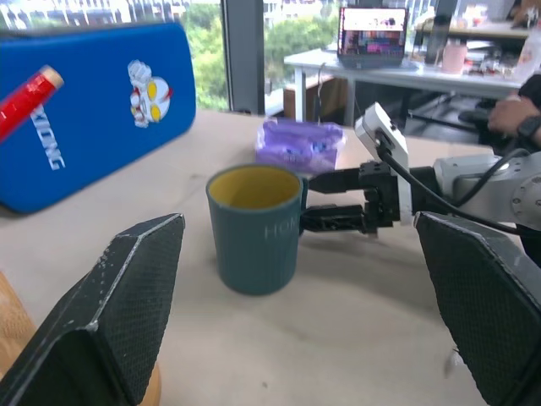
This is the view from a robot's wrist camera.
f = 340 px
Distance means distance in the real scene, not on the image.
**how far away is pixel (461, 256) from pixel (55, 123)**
433 mm

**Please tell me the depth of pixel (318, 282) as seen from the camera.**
297 mm

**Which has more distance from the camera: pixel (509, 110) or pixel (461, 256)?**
pixel (509, 110)

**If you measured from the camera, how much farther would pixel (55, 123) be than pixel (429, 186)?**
90 mm

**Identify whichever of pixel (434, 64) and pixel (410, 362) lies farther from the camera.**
pixel (434, 64)

